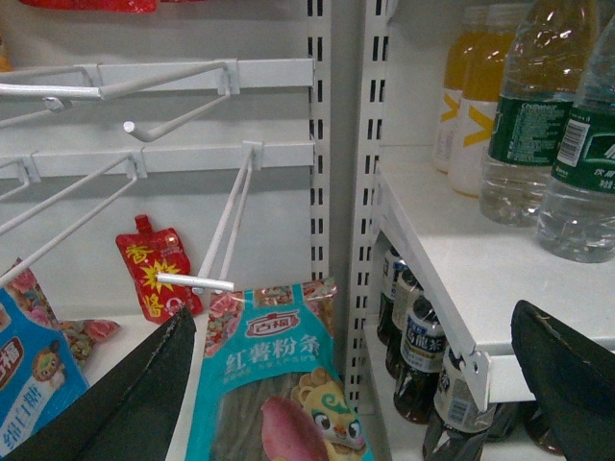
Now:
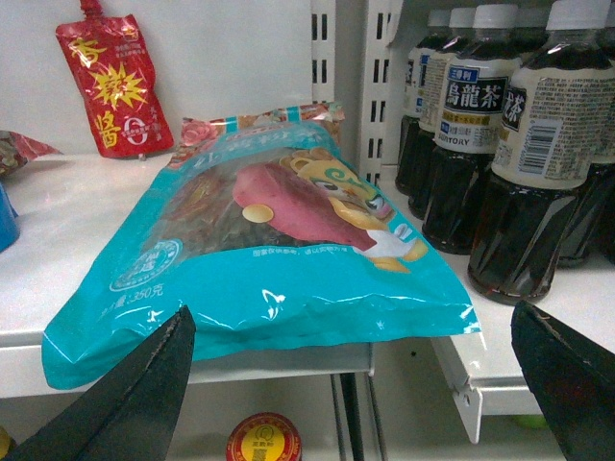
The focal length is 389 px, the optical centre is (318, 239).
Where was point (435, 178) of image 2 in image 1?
[401, 373]
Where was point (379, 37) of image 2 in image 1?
[363, 233]
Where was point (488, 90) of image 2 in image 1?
[433, 342]
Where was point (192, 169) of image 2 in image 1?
[226, 371]
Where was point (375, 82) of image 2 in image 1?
[360, 259]
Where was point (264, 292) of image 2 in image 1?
out of view
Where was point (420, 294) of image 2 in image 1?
out of view
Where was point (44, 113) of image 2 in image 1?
[102, 289]
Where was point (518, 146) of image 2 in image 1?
[447, 405]
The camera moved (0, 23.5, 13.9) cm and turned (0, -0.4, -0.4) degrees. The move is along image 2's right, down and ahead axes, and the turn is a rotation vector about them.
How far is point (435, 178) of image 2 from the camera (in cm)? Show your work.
Same point in image 1: (401, 373)
Lens distortion: small
Without the rotation = (401, 373) rotated by (0, 0.4, 0.4) degrees = (403, 374)
Parallax in y = 374 - 178 = 196 px
Pixels from centre = 374 - 239 = 135 px
Depth = (focal length * move down - pixels from centre * move ahead) / parallax = (389 * 23.5 - 135 * 13.9) / 196 = (9141.5 - 1876.5) / 196 = 7265 / 196 = 37.1 cm
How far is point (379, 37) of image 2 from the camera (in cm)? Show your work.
Same point in image 1: (363, 233)
Lens distortion: small
Without the rotation = (363, 233) rotated by (0, 0.4, 0.4) degrees = (366, 233)
Parallax in y = 233 - 37 = 196 px
Pixels from centre = 233 - 239 = -6 px
Depth = (focal length * move down - pixels from centre * move ahead) / parallax = (389 * 23.5 - (-6) * 13.9) / 196 = (9141.5 - (-83.4)) / 196 = 9224.9 / 196 = 47.1 cm
